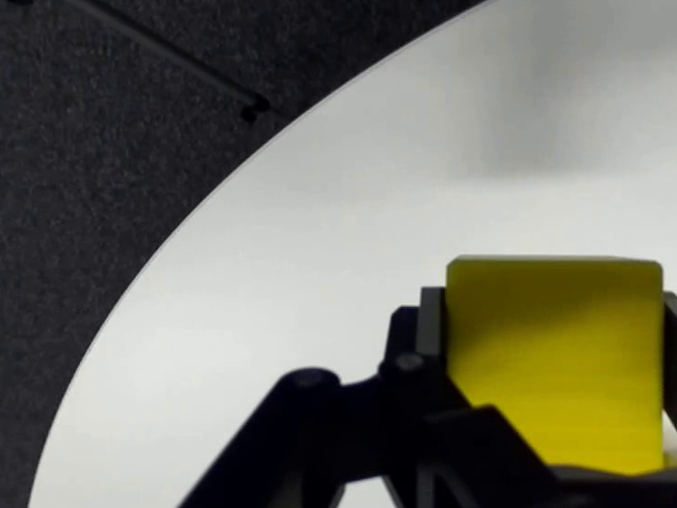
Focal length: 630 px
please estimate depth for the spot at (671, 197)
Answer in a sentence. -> The camera is separated from the spot at (671, 197) by 25.6 centimetres.
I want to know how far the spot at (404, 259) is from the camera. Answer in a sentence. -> The distance from the camera to the spot at (404, 259) is 30.7 centimetres.
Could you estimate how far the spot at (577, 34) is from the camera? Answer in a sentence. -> The depth of the spot at (577, 34) is 24.9 centimetres.
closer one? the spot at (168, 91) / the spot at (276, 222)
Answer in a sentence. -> Looking at the spot at (168, 91) and the spot at (276, 222), the camera sits closer to the spot at (276, 222).
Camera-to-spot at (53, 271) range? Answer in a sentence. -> Relative to the camera, the spot at (53, 271) sits at a depth of 134.5 centimetres.
